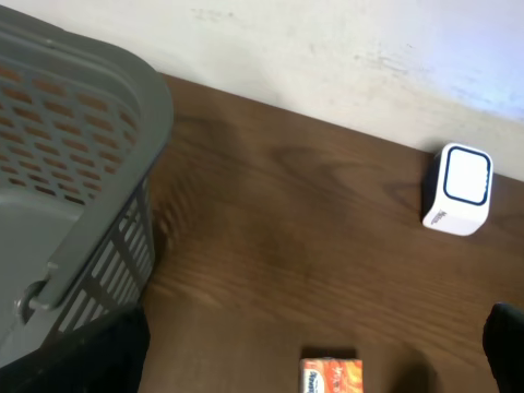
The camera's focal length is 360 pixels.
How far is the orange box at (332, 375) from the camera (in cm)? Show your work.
Actual span: about 7.0 cm
Opposite edges: (302, 375), (361, 375)
Span in pixels = 361 - 302 = 59 px
Depth = focal length * actual span / span in pixels = 360 * 7.0 / 59 = 42.7 cm
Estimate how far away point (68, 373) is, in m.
0.068
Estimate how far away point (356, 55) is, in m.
0.517
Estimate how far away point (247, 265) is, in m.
0.478
